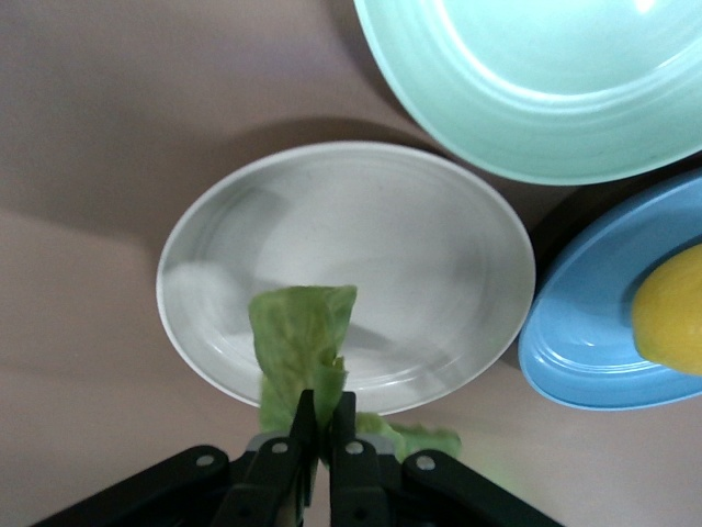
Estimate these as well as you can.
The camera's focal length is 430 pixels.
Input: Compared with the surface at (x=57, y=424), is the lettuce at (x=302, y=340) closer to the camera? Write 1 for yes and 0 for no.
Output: 1
